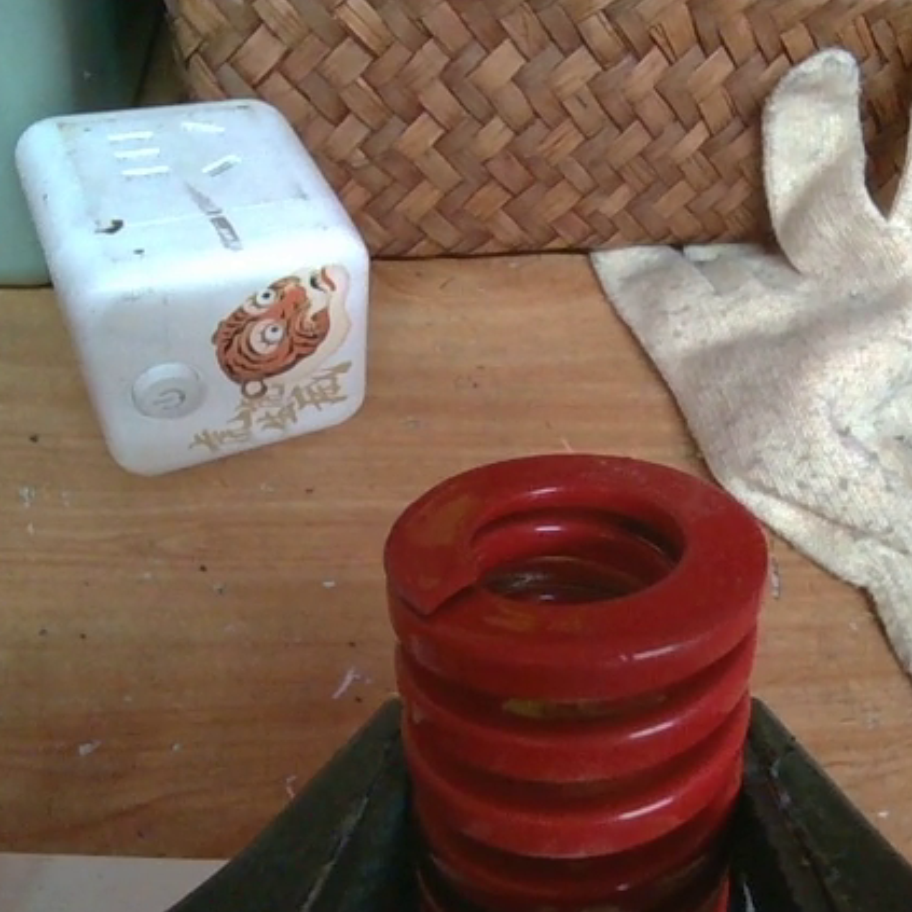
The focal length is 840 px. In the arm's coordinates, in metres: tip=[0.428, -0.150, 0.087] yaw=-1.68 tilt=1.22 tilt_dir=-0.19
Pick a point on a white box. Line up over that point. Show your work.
White box: pixel (205, 259)
Spot straight below the gripper: (575, 739)
Offset right in the picture ≈ -0.067 m
Offset up in the picture ≈ 0.089 m
Picture right, in the arm's axes = (cos(yaw), sin(yaw)) = (cos(-1.68), sin(-1.68)) = (-0.109, -0.994)
Picture up, in the arm's axes = (-sin(yaw), cos(yaw)) = (0.994, -0.109)
Move = offset right × picture right + offset up × picture up = -0.067 × (-0.109, -0.994) + 0.089 × (0.994, -0.109) = (0.096, 0.057) m
New position = tip + move = (0.428, -0.150) + (0.096, 0.057) = (0.524, -0.093) m
Distance to move = √(0.096² + 0.057²) = 0.112 m
Lined up before moving (within 0.02 m)? 0.112 ≥ 0.02, so no
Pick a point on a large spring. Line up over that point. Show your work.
Large spring: pixel (542, 852)
Spot straight below the gripper: (575, 739)
Offset right in the picture ≈ -0.008 m
Offset up in the picture ≈ -0.021 m
Picture right, in the arm's axes = (cos(yaw), sin(yaw)) = (cos(-1.68), sin(-1.68)) = (-0.109, -0.994)
Picture up, in the arm's axes = (-sin(yaw), cos(yaw)) = (0.994, -0.109)
Move = offset right × picture right + offset up × picture up = -0.008 × (-0.109, -0.994) + (-0.021) × (0.994, -0.109) = (-0.020, 0.010) m
New position = tip + move = (0.428, -0.150) + (-0.020, 0.010) = (0.408, -0.140) m
Distance to move = √((-0.020)² + 0.010²) = 0.022 m
Lined up before moving (within 0.02 m)? 0.022 ≥ 0.02, so no
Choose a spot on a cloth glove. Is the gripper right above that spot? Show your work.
Cloth glove: pixel (848, 399)
Spot straight below the gripper: (575, 739)
Offset right in the picture ≈ 0.078 m
Offset up in the picture ≈ 0.113 m
Picture right, in the arm's axes = (cos(yaw), sin(yaw)) = (cos(-1.68), sin(-1.68)) = (-0.109, -0.994)
Picture up, in the arm's axes = (-sin(yaw), cos(yaw)) = (0.994, -0.109)
Move = offset right × picture right + offset up × picture up = 0.078 × (-0.109, -0.994) + 0.113 × (0.994, -0.109) = (0.104, -0.090) m
New position = tip + move = (0.428, -0.150) + (0.104, -0.090) = (0.532, -0.240) m
Distance to move = √(0.104² + (-0.090)²) = 0.138 m
Lined up (within 0.02 m)? 0.138 ≥ 0.02, so no
